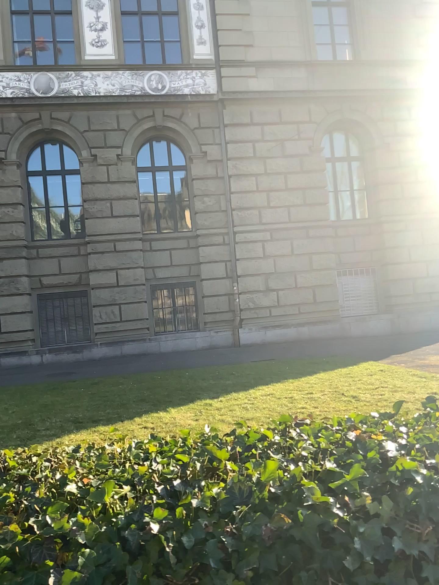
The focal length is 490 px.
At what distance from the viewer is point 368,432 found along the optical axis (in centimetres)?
165

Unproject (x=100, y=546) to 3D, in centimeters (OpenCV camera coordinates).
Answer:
(-28, 63, 117)

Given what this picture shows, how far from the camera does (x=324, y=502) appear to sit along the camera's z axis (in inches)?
52.4

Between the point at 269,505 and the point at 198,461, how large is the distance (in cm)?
33

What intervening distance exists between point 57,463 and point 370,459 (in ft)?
3.39

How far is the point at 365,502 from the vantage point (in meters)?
1.32

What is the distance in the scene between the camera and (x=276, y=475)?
4.68 ft

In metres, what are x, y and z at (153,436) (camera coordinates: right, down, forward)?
(-0.25, 0.57, 1.83)

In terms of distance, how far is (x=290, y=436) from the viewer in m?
1.77

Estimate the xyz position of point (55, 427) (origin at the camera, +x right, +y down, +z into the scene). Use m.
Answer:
(-1.60, 1.38, 4.75)

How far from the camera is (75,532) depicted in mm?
1247

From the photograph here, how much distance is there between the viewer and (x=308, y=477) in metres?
1.44

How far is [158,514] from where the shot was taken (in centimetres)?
126

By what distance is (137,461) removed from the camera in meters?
1.58
